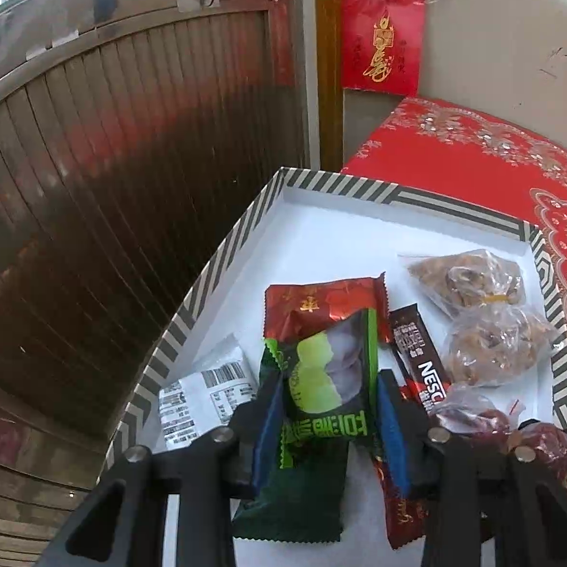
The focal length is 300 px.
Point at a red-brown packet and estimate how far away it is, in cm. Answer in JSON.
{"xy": [297, 310], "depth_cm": 16.0}
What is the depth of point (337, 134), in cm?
65.9
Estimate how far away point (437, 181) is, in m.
0.287
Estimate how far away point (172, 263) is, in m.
0.389
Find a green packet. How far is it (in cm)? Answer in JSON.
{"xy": [297, 506], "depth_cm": 11.1}
